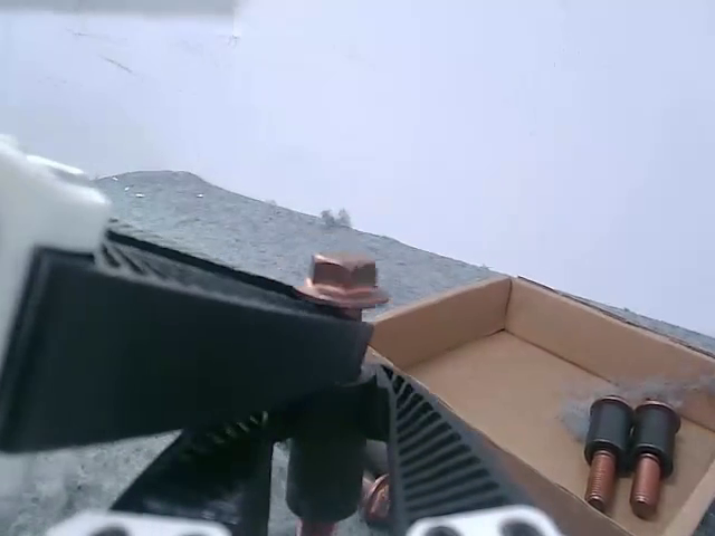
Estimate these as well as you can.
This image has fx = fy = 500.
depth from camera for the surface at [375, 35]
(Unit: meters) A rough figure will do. The camera is 0.48 m from the surface at [375, 35].
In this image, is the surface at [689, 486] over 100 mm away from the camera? yep
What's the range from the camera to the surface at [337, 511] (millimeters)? It's 126 mm away.
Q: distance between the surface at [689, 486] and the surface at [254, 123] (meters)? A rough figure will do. Somewhere around 0.53 m.
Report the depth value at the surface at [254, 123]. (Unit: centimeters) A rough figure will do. 59 cm from the camera.
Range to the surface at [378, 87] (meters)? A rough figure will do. About 0.49 m.
